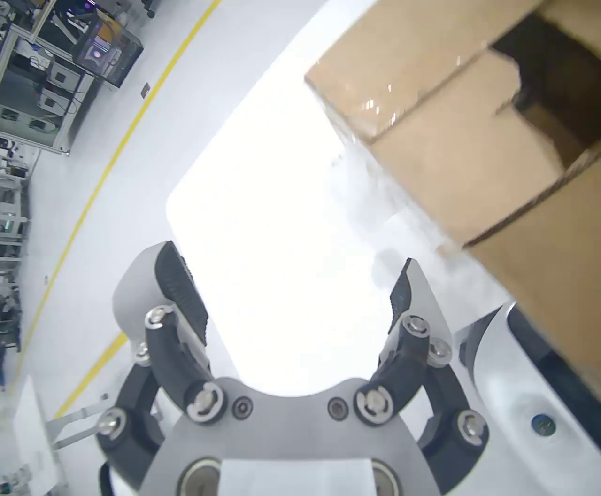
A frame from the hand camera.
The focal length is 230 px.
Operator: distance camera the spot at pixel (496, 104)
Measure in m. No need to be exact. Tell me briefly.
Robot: Around 0.16 meters.
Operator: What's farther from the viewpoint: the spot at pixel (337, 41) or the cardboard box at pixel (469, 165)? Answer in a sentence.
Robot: The spot at pixel (337, 41) lies farther out.
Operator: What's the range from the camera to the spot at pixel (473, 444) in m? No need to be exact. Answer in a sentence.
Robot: It's roughly 0.06 meters from the lens.
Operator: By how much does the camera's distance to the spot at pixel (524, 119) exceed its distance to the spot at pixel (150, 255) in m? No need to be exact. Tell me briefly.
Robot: Roughly 0.06 meters farther from the camera.
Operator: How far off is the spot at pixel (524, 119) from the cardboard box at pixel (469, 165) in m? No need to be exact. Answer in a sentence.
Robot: It comes to 0.05 meters.
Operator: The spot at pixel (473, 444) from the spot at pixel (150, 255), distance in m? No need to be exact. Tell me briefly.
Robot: 0.13 meters or so.
